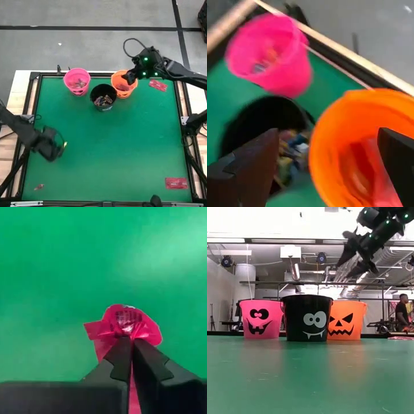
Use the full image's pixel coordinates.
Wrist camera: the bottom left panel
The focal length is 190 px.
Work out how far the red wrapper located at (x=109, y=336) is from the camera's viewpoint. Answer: Roughly 4.4in from the viewpoint.
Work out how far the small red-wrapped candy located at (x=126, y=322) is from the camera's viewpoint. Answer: Roughly 4.3in from the viewpoint.
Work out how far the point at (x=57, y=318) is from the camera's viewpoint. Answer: Roughly 6.1in from the viewpoint.
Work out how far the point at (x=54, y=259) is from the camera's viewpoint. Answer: Roughly 5.7in from the viewpoint.
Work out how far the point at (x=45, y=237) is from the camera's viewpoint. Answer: Roughly 5.5in from the viewpoint.
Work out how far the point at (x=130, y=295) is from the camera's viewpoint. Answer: Roughly 5.9in from the viewpoint.
